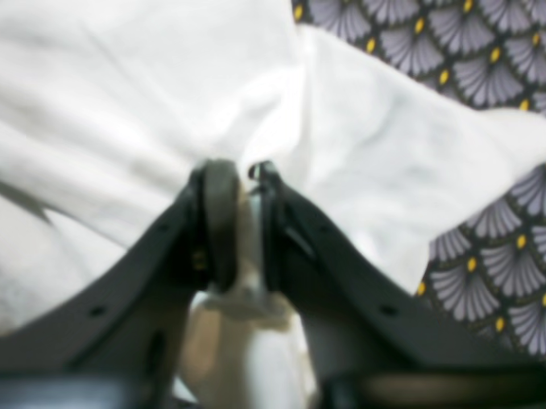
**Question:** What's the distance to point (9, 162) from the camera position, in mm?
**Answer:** About 113 millimeters

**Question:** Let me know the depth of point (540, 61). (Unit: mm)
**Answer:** About 166 millimeters

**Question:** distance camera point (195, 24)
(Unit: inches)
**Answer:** About 5.2 inches

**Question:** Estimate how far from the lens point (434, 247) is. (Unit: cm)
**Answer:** About 15.1 centimeters

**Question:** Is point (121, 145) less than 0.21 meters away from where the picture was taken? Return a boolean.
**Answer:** True

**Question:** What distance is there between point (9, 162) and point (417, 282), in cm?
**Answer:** About 17.2 centimeters

